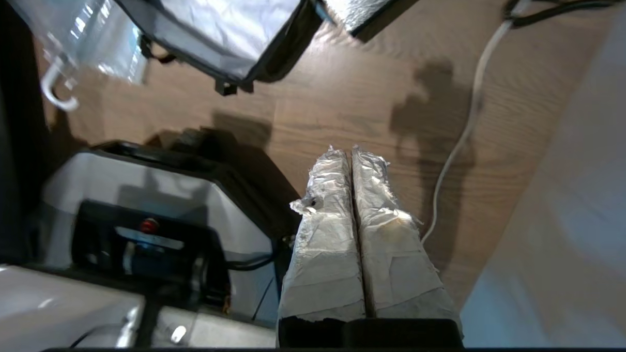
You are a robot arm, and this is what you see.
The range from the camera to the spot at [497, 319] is 29.7 inches.
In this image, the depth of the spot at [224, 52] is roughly 26.5 inches.
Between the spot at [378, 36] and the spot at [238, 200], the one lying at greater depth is the spot at [378, 36].
